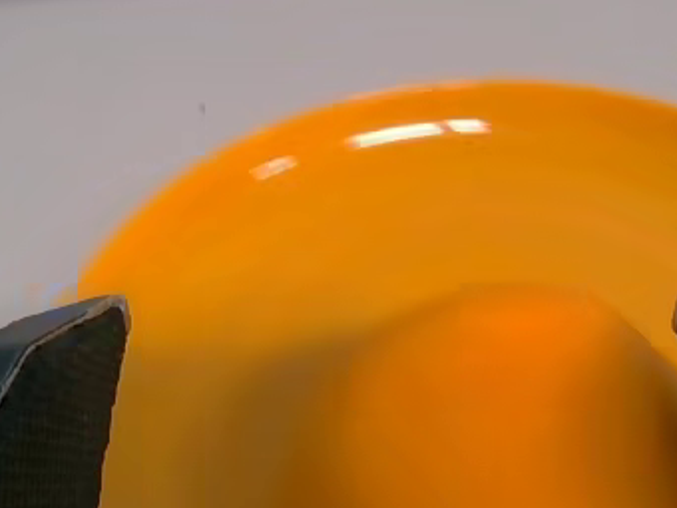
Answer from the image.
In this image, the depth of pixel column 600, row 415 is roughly 95 mm.
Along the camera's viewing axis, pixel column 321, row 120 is 219 mm out.
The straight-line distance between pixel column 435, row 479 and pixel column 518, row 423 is 12 mm.
